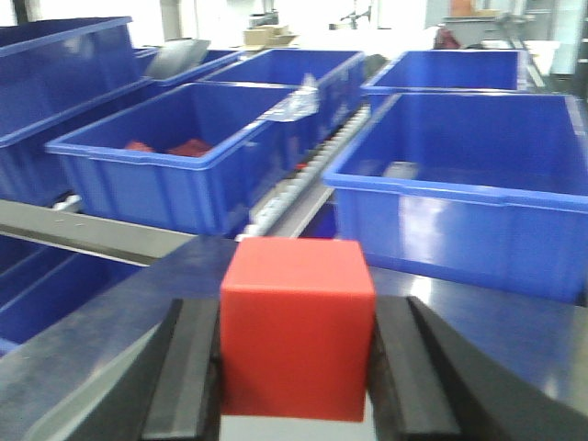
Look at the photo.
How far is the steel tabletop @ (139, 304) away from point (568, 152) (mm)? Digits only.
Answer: 727
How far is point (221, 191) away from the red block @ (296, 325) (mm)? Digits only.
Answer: 670
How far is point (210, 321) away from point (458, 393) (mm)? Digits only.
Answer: 54
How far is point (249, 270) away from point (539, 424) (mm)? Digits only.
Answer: 62
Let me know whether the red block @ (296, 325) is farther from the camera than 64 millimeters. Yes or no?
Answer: yes
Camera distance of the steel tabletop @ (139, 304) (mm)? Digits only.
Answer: 602
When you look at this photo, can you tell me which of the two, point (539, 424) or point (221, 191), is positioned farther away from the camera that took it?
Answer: point (221, 191)
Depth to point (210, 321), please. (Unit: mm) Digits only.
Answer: 105
